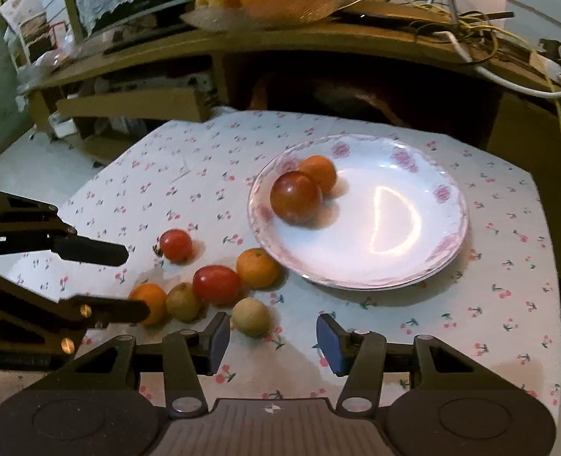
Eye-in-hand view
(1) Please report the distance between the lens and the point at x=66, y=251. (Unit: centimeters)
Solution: 16.8 centimeters
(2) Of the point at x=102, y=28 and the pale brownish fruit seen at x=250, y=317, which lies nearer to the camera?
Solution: the pale brownish fruit seen at x=250, y=317
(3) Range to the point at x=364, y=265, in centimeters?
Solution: 21.2 centimeters
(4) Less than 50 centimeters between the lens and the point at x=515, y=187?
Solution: yes
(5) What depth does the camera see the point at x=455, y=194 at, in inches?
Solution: 8.5 inches
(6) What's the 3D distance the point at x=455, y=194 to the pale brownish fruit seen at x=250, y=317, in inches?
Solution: 7.6 inches
